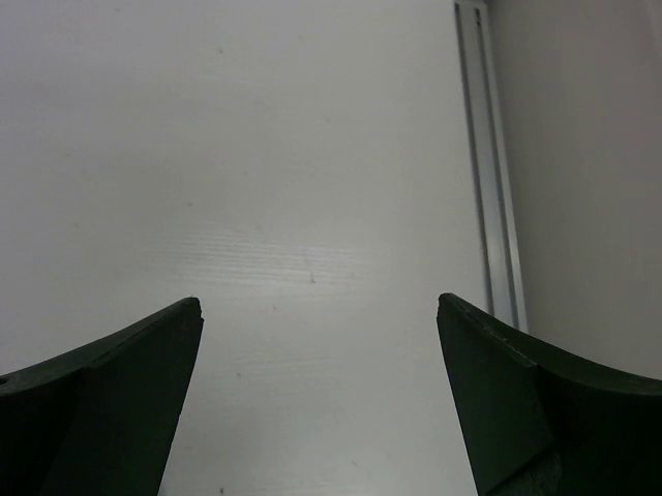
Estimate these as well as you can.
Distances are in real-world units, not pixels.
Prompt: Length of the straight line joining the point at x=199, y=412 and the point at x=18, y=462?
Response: 27.1 centimeters

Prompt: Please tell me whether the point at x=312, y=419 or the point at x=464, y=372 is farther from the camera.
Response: the point at x=312, y=419

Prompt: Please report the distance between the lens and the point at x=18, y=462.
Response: 6.4 centimeters

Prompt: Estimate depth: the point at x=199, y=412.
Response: 31.3 centimeters

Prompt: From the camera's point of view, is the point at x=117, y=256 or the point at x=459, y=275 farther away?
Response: the point at x=459, y=275

